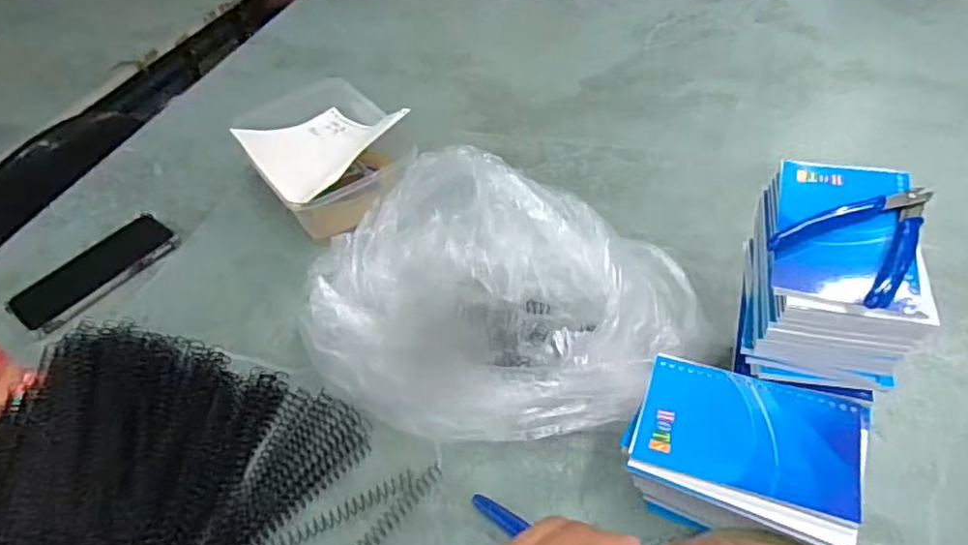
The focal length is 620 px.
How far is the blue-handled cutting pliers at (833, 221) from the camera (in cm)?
39.2
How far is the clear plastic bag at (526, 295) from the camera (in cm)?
51.6
